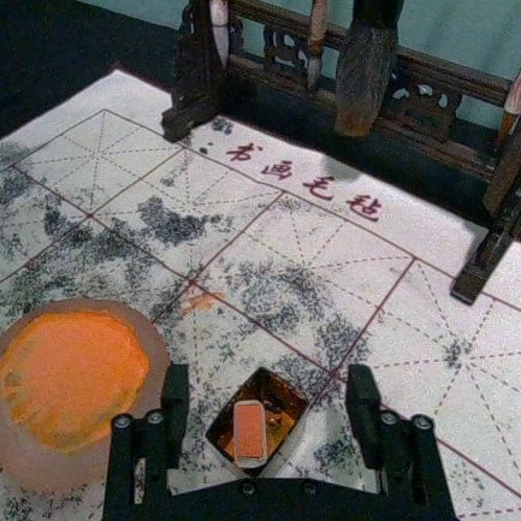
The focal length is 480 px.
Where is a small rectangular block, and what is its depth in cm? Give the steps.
Location: (249, 432)
Endpoints: (249, 400), (249, 467)
Span in the image = 467 - 400 = 67 px
Actual span ~ 2.1 cm
Distance = focal length * actual span / span in the image = 480 * 2.1 / 67 = 15.0 cm
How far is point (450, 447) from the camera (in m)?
0.219
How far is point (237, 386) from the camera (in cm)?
24.4
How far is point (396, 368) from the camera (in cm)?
24.5
